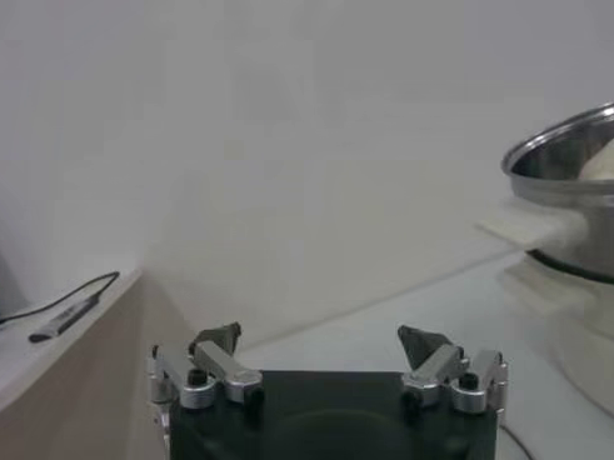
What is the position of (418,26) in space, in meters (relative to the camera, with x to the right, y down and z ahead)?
(0.159, -0.290, 0.587)

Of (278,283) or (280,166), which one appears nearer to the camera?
(280,166)

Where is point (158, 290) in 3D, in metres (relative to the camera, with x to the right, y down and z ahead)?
(-0.247, 0.101, 0.680)

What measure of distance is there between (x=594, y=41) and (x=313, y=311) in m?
0.587

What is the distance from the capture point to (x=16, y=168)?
24.52 inches

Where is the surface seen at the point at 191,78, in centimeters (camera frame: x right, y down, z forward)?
(-16.8, -22.1, 59.8)

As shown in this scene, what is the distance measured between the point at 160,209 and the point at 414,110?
418mm

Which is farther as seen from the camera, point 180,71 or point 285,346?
point 285,346

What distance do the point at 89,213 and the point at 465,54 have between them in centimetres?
62.0

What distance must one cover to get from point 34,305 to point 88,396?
0.194 metres

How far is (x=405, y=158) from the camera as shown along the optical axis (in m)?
0.633

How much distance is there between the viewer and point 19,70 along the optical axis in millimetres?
589

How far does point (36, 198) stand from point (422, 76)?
617 millimetres

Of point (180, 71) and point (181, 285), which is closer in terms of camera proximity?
point (180, 71)

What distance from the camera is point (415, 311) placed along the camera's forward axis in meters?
0.613

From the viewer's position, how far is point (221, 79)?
1.966 feet

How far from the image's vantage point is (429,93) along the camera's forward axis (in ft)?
2.000

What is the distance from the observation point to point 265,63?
1.953 feet

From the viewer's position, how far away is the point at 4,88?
594 millimetres

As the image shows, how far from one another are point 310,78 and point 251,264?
0.302m

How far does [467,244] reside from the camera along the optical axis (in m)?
0.667
